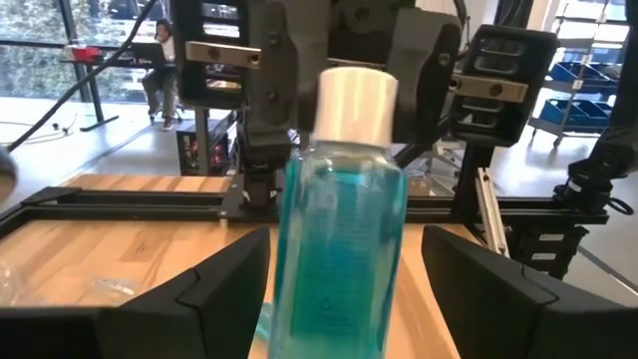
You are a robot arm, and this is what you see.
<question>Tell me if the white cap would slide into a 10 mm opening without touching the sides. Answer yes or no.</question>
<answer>No</answer>
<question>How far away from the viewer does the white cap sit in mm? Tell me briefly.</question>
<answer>Maybe 85 mm.</answer>
